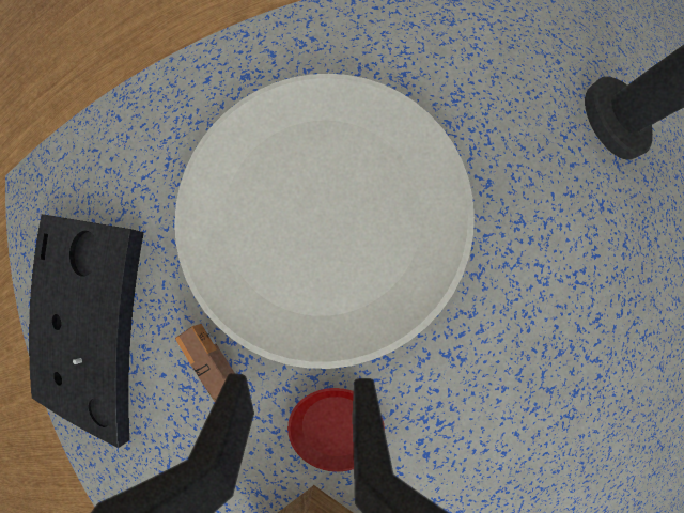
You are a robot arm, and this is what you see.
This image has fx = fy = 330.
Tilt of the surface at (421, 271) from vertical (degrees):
66
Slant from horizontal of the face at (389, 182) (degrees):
0
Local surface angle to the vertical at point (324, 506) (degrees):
0
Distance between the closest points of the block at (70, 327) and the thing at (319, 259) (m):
0.05
